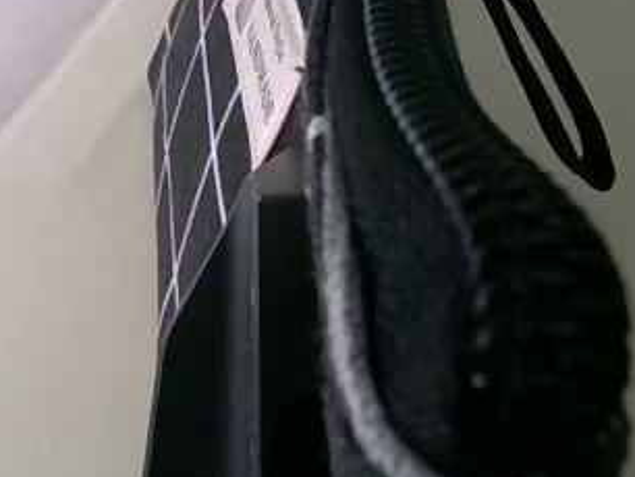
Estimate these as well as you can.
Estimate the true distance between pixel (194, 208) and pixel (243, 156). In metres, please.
Estimated: 0.032 metres.

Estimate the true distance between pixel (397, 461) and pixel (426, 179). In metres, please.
Estimated: 0.023 metres.

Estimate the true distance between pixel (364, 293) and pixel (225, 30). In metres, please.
Estimated: 0.105 metres.

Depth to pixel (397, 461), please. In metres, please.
It's 0.067 metres away.

